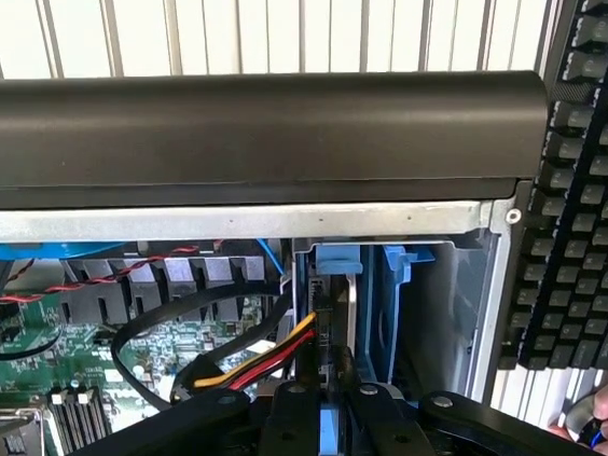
I want the one farther from the camera, pixel (x=213, y=1) or pixel (x=298, y=156). pixel (x=213, y=1)
How far back from the lens is the keyboard at pixel (x=582, y=173)? Answer in cm. Just the number. 28
Between pixel (x=285, y=267) and pixel (x=30, y=394), how much farther out is the latter? Answer in cm. Just the number. 13
What depth does the camera see pixel (x=459, y=93) at? Answer in cm. Just the number. 13
How far away from the viewer does pixel (x=524, y=93) sit? Answer in cm. Just the number. 13
What's the camera depth reading for pixel (x=506, y=202)? Answer in cm. Just the number. 14
How far is it from the keyboard at pixel (x=582, y=173) over to pixel (x=459, y=93)? Answer in cm. Just the number. 21
